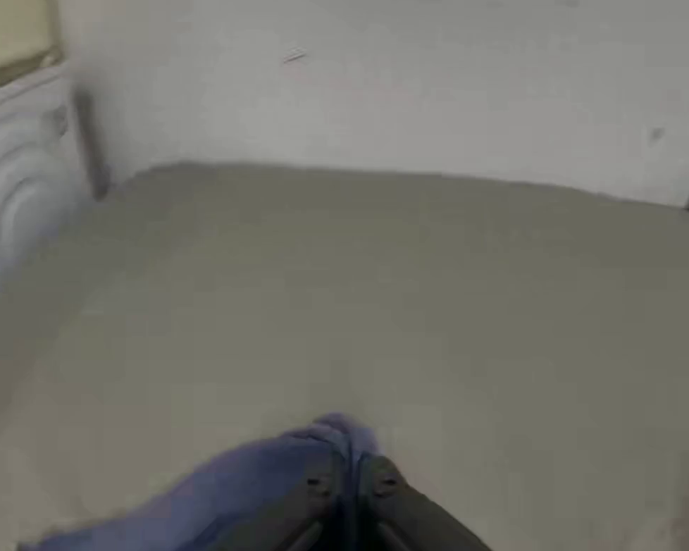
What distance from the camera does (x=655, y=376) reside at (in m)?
0.421

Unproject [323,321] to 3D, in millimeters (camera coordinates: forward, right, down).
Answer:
(540, -28, 63)

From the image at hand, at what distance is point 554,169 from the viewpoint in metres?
0.964

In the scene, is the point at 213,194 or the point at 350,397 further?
the point at 213,194

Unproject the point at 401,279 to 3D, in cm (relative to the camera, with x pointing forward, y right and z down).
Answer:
(61.6, 8.9, 0.6)

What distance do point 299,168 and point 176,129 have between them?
1.247 ft

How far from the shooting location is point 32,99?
70.4cm

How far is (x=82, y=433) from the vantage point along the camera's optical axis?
1.260 feet

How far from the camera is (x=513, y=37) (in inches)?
31.20

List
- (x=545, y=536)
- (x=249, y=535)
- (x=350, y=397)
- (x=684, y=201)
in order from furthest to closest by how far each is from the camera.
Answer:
(x=684, y=201) → (x=350, y=397) → (x=545, y=536) → (x=249, y=535)

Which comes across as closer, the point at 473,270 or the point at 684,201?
the point at 473,270

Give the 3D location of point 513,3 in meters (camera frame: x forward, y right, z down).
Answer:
(0.743, 0.390, -0.644)

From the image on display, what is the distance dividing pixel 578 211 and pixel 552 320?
0.455m

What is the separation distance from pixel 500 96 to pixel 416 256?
534mm

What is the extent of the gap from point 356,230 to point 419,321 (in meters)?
0.274

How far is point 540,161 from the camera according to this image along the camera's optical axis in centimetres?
95.8

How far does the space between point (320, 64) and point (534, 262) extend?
0.681 meters

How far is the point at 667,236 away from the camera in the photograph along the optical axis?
2.464ft

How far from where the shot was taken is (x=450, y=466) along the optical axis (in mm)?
357

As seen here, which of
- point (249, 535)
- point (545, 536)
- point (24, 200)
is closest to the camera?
point (249, 535)

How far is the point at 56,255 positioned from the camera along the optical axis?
72.0 cm

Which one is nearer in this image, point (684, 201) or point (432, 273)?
point (432, 273)

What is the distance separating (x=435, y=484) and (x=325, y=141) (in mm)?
882
